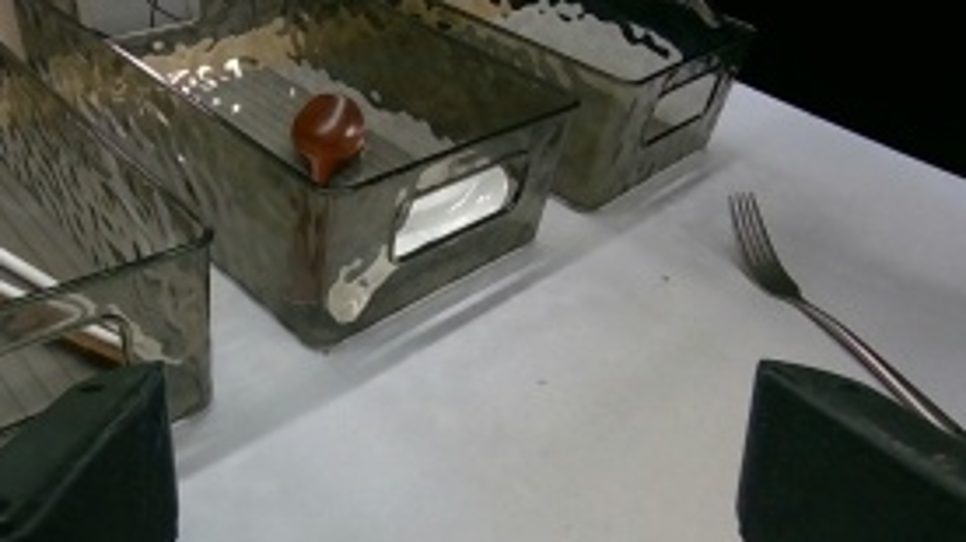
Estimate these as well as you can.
**how far away is the fork handle at <855, 344> from the camera in this shot
a. 360 millimetres
b. 731 millimetres
c. 177 millimetres**
a

**Find the depth of the spoon at <330, 131>.
a. 256 millimetres
b. 103 millimetres
c. 403 millimetres
d. 162 millimetres**
c

**Grasp planning: width of the spoon at <330, 131>?
a. 17 millimetres
b. 38 millimetres
c. 26 millimetres**
b

**What is the true 3D distance from the spoon at <330, 131> to the fork handle at <855, 344>?
a. 281 millimetres
b. 563 millimetres**
a

